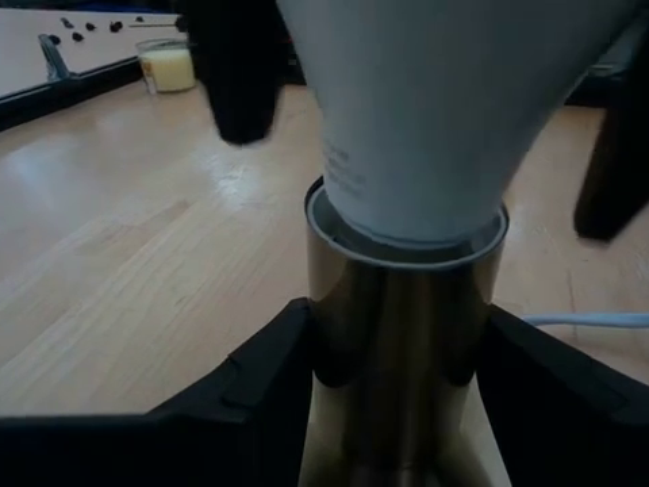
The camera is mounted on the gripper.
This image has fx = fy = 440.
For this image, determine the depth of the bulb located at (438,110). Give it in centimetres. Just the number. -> 5
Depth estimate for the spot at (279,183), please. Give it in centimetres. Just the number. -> 27
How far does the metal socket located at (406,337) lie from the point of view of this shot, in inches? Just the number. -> 3
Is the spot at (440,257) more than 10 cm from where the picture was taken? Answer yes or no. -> no
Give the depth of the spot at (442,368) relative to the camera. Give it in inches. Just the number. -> 3
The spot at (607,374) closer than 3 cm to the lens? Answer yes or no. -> no
